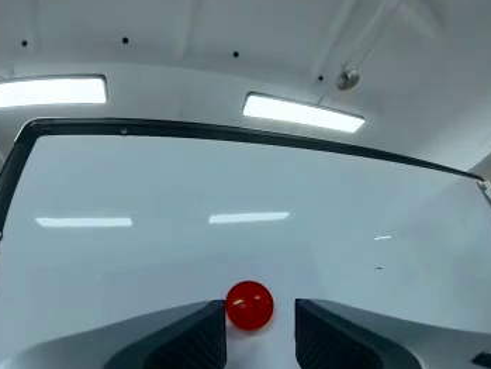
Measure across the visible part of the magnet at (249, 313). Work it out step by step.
True size: about 3.0 cm
Endpoints: (249, 280), (249, 331)
Apparent size = 331 - 280 = 51 px
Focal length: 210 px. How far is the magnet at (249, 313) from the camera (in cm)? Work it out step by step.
Depth = focal length * true size / apparent size = 210 * 3.0 / 51 = 12.4 cm
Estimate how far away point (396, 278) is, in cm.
18.7
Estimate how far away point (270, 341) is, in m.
0.119
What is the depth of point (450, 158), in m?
2.233
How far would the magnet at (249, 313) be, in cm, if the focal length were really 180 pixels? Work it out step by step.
Depth = focal length * true size / apparent size = 180 * 3.0 / 51 = 10.6 cm
